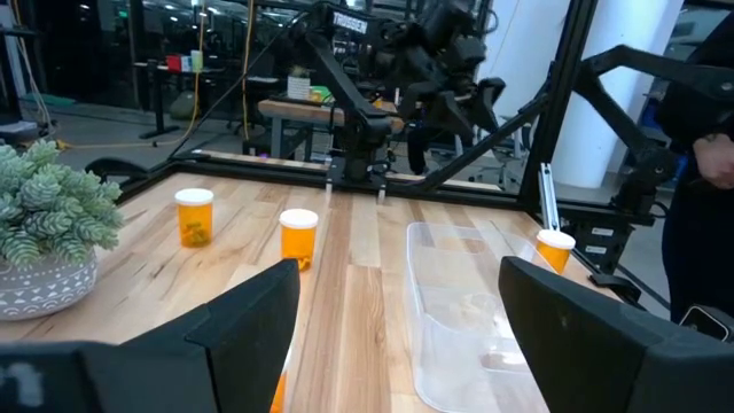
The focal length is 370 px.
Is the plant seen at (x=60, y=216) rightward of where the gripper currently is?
no
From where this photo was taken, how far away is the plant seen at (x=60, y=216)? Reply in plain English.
I'd estimate 30.2 cm.
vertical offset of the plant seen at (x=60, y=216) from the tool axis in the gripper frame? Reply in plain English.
It's 5.2 cm down.
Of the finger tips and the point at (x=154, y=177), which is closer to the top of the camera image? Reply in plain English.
The point at (x=154, y=177) is closer to the top edge than the finger tips.
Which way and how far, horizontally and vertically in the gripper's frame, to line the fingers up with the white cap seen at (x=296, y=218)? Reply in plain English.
Shift 10.2 cm left and 11.0 cm down.
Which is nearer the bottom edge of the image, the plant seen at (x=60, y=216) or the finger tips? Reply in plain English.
The finger tips are closer to the bottom edge than the plant seen at (x=60, y=216).
